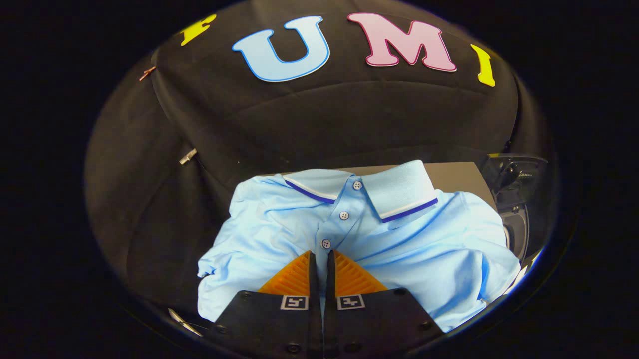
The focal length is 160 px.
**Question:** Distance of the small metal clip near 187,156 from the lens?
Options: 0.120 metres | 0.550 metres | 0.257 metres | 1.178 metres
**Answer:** 0.550 metres

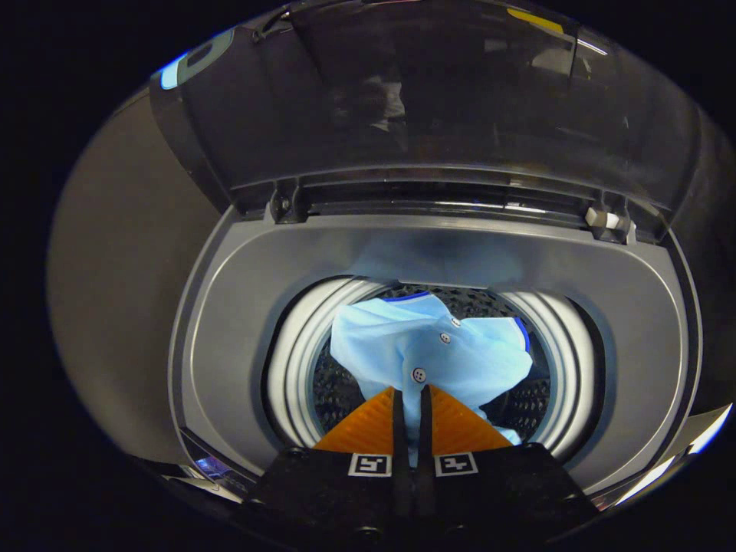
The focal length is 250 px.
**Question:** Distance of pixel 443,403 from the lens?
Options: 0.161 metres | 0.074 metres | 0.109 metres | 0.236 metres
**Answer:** 0.109 metres

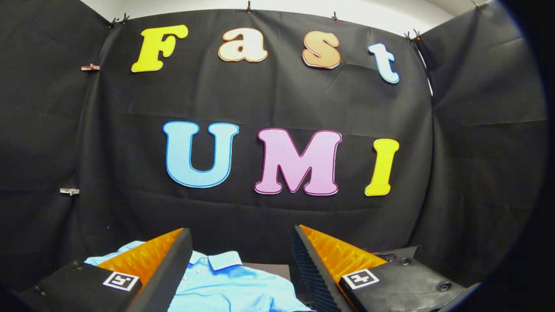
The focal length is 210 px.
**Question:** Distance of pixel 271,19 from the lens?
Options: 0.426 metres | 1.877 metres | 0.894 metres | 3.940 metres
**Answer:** 0.894 metres

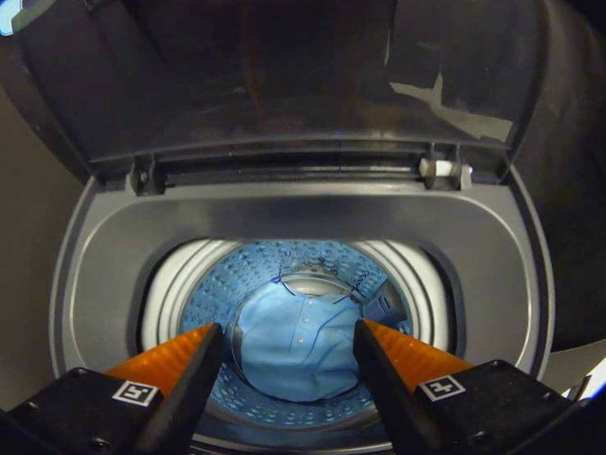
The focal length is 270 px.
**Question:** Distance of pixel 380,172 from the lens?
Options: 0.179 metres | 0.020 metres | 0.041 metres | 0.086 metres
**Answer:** 0.179 metres

